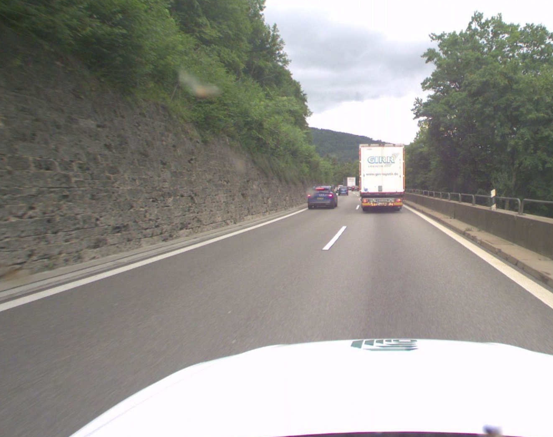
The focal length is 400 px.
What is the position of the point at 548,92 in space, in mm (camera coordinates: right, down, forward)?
(16579, -7542, 21165)

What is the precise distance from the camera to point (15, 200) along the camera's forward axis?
8.35 metres

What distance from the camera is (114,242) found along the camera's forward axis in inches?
411

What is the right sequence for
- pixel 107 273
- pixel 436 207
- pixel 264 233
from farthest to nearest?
1. pixel 436 207
2. pixel 264 233
3. pixel 107 273

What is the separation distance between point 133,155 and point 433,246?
27.3ft

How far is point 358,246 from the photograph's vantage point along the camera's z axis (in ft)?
34.0

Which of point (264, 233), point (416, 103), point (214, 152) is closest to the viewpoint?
point (264, 233)

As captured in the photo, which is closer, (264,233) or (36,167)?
(36,167)

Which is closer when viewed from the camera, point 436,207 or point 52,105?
point 52,105

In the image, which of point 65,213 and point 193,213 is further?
point 193,213

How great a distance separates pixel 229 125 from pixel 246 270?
446 inches

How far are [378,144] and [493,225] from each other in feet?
37.8

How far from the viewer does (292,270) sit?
25.5 feet

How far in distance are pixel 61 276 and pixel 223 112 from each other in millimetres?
11823

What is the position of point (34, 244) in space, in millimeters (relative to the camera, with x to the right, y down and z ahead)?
(-4045, 408, 8498)

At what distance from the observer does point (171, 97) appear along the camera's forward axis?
1544 cm

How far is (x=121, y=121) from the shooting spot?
1186cm

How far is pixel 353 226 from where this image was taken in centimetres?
1566

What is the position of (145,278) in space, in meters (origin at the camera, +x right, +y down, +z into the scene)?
(-2.11, 1.00, 7.92)

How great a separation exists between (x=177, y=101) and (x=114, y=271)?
7.79m

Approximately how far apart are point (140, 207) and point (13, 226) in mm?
3771

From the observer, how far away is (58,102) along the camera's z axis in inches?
388

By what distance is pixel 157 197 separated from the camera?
12.7m
